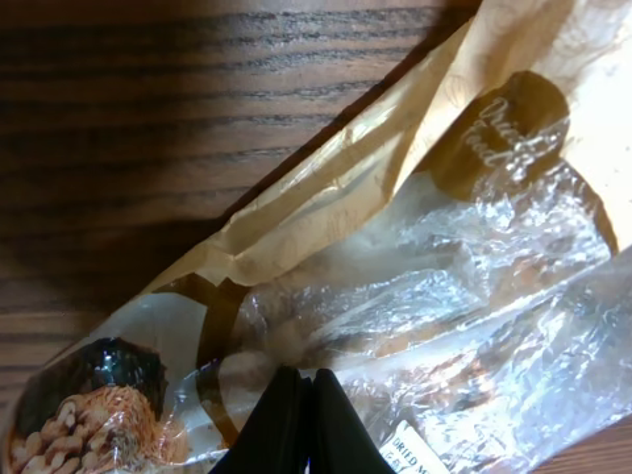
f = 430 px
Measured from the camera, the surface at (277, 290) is 3.8 inches away.
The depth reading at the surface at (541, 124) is 3.7 inches.
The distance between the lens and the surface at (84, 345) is 3.6 inches.
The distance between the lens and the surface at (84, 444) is 3.3 inches.
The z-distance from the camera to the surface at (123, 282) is 3.8 inches.
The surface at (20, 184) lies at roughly 3.2 inches from the camera.
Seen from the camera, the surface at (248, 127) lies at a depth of 3.5 inches.
